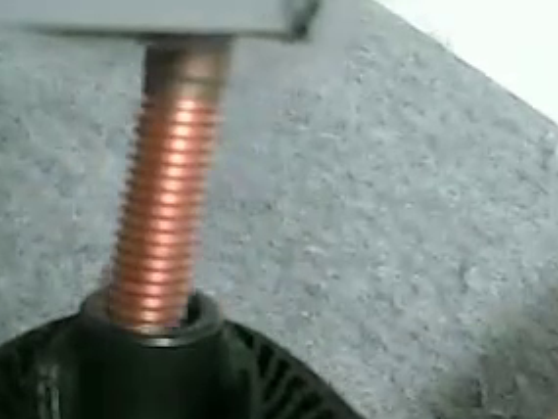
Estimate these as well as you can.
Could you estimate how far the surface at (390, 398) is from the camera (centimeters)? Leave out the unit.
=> 27.7
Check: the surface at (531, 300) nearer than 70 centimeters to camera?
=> Yes
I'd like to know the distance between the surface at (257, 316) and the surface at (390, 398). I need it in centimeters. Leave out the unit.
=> 4.7
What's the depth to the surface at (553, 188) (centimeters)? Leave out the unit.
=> 40.8
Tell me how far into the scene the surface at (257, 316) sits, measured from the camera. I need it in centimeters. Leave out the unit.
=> 27.8
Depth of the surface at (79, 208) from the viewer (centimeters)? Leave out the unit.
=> 27.9
